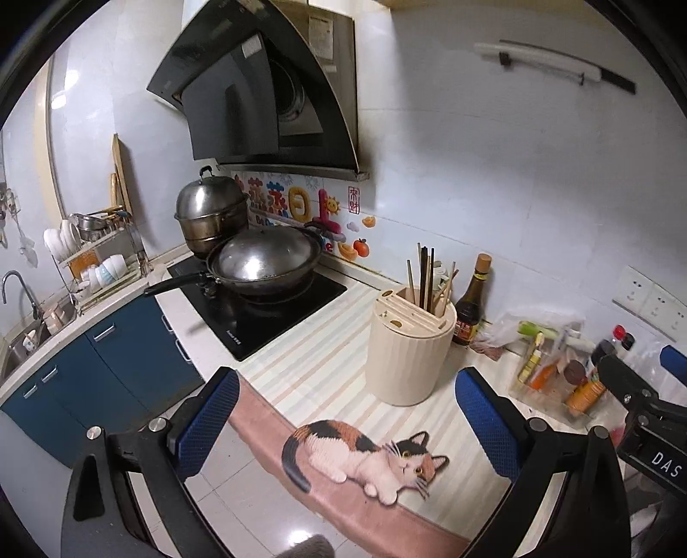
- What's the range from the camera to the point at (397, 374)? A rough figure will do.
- approx. 43 cm
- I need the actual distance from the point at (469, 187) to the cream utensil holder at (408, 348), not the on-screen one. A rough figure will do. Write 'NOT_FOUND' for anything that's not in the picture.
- approx. 37 cm
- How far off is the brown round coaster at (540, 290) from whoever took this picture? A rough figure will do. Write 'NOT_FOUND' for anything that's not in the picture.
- NOT_FOUND
